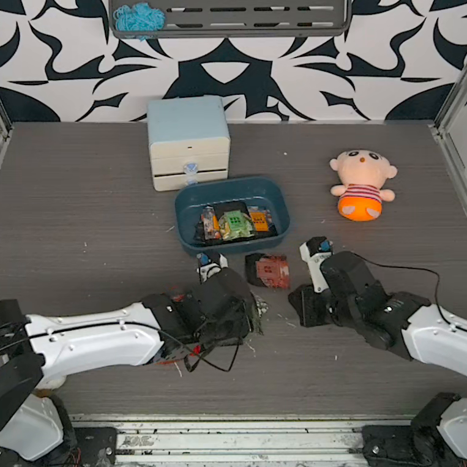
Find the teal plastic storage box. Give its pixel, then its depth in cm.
(247, 189), 106.1 cm
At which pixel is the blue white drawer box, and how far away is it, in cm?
(190, 136), 98.5 cm
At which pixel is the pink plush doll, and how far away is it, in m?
(362, 174), 1.026 m
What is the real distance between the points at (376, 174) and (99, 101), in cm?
70.3
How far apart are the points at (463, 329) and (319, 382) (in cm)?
34.8
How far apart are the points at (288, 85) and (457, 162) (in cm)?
48.9
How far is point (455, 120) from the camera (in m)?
1.228
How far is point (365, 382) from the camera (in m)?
0.828
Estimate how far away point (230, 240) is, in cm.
97.3
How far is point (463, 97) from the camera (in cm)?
116.4
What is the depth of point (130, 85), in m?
1.172
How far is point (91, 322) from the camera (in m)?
0.530
